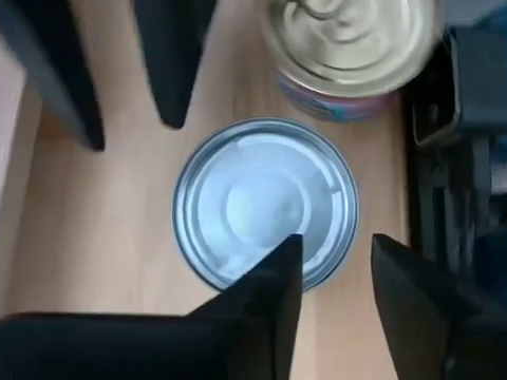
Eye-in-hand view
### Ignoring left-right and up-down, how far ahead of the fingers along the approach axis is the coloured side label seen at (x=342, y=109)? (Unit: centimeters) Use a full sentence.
The forward offset of the coloured side label seen at (x=342, y=109) from the gripper's fingertips along the gripper's axis is 7.4 centimeters.

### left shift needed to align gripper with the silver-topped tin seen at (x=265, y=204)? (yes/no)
yes

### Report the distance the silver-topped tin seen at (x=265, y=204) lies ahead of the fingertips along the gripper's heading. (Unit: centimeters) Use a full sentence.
For the fingertips to be even with the silver-topped tin seen at (x=265, y=204), the arm must advance 3.7 centimeters.

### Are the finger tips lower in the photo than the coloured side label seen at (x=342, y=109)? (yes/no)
Yes.

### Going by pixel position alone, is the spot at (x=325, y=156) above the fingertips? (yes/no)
Yes.

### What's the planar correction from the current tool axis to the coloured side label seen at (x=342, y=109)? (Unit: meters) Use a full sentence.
The in-plane displacement from the gripper axis to the coloured side label seen at (x=342, y=109) amounts to 0.011 meters right and 0.037 meters up.

